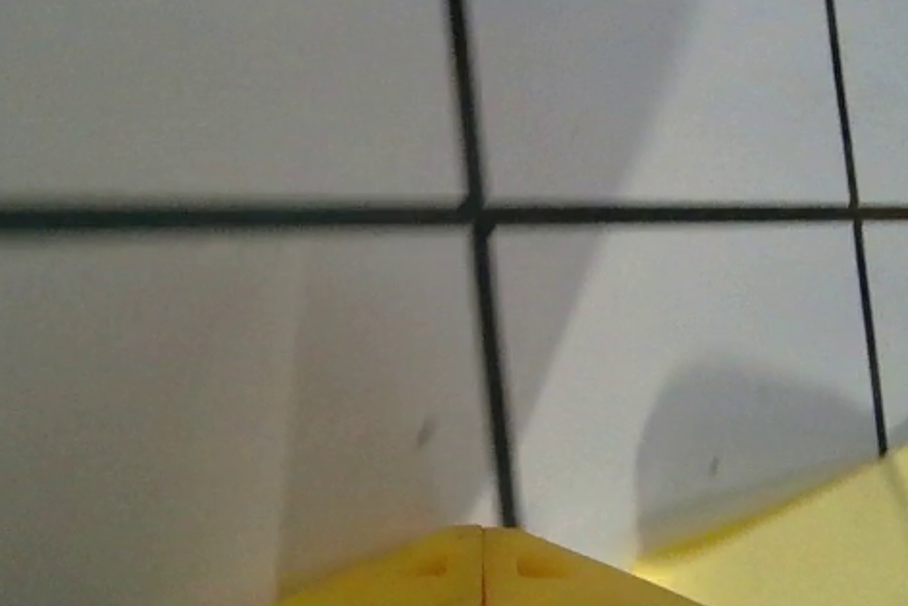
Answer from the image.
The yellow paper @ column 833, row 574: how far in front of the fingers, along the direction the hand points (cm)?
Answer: The yellow paper @ column 833, row 574: 3.8 centimetres.
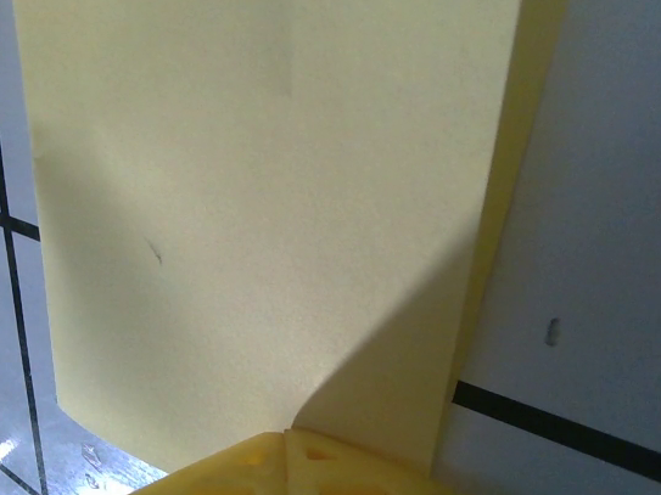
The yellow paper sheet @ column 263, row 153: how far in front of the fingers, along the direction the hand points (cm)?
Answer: The yellow paper sheet @ column 263, row 153: 0.8 centimetres.
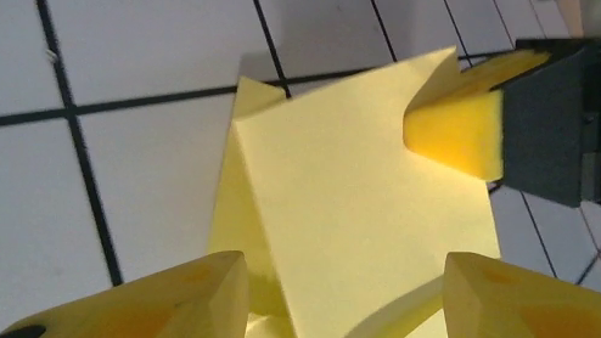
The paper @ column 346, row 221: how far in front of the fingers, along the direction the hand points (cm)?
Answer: The paper @ column 346, row 221: 6.7 centimetres.
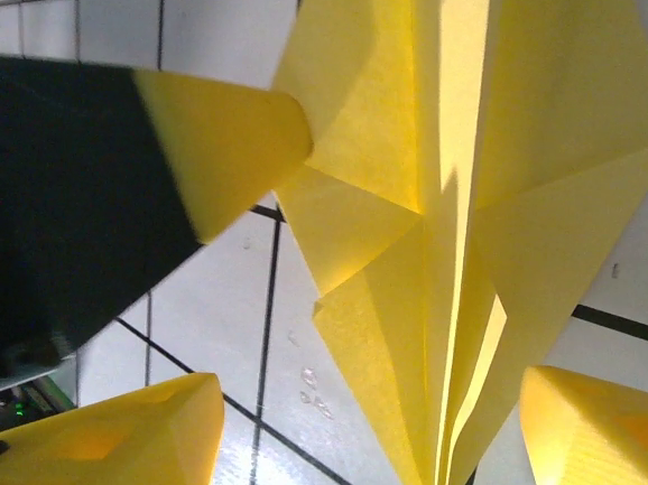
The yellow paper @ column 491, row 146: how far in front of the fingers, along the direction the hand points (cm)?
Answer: The yellow paper @ column 491, row 146: 4.8 centimetres.
